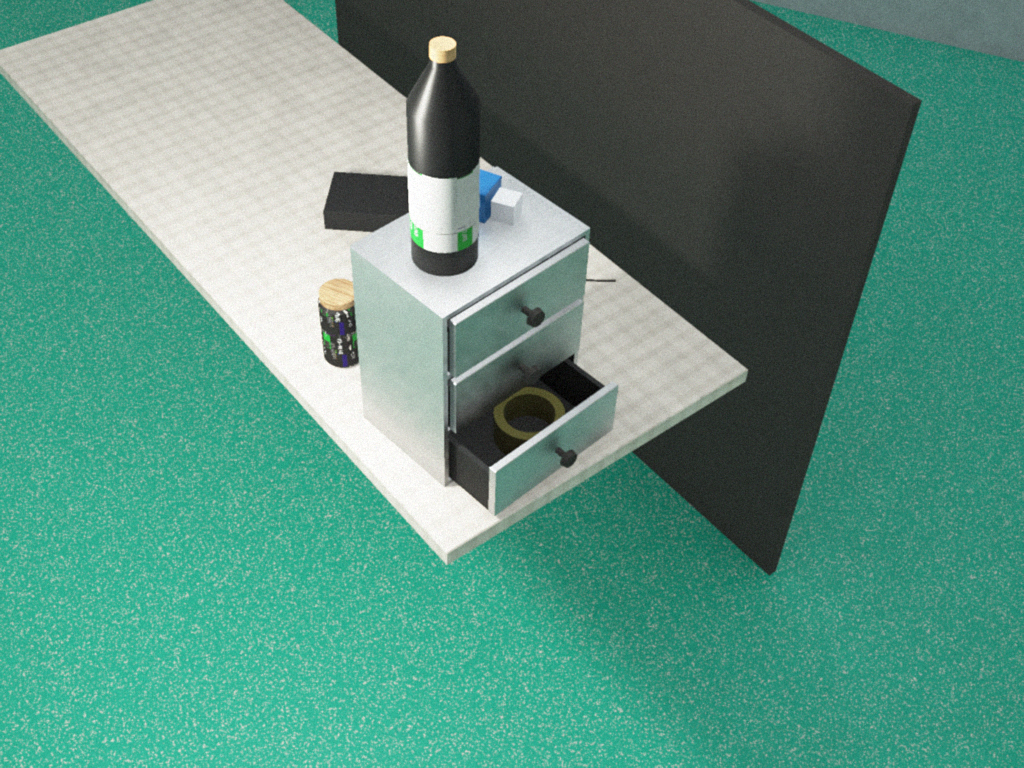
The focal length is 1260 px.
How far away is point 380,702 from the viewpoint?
2394 millimetres

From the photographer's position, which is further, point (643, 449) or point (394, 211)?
point (643, 449)

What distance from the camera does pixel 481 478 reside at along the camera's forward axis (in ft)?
5.68

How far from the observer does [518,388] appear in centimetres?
177.2

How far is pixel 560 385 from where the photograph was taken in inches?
74.98

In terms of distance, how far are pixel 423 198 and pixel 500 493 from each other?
0.43 metres

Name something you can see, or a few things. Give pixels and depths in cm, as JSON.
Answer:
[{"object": "bottle", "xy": [443, 165], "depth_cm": 149.1}, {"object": "jar", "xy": [338, 323], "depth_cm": 188.5}]

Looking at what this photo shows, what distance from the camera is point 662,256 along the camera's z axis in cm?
243.0

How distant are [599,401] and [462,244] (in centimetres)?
34.3

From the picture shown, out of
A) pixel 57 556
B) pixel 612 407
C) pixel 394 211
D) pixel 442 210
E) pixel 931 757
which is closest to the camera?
pixel 442 210

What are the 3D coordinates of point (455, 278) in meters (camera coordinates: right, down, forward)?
(-0.072, -0.135, 1.616)

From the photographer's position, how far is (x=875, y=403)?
297.7 centimetres

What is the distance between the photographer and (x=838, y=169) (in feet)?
6.44

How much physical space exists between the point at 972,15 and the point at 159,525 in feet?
9.77

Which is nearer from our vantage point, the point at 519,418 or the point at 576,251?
the point at 576,251

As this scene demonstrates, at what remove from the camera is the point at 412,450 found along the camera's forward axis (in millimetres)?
1821

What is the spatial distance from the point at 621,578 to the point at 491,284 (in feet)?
3.80

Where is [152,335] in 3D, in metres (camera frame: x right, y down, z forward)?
(-0.874, -0.118, 3.061)
